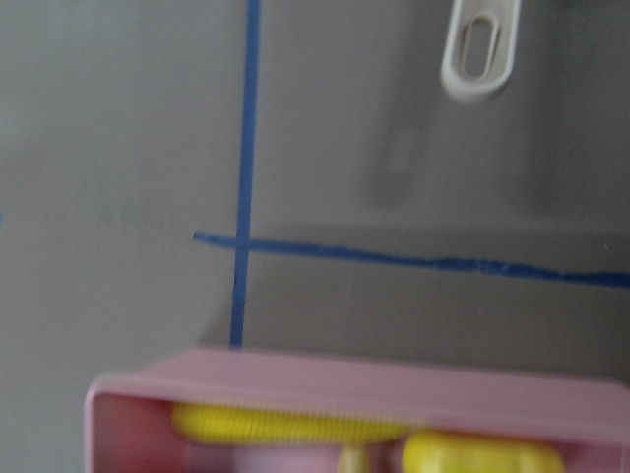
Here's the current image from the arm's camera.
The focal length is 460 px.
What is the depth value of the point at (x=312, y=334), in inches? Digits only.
12.9
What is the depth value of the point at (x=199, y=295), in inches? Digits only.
13.5
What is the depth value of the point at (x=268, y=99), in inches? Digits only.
12.7
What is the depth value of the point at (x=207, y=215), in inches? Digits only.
13.3
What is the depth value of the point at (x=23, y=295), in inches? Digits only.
14.8
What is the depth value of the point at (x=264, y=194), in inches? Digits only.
12.9
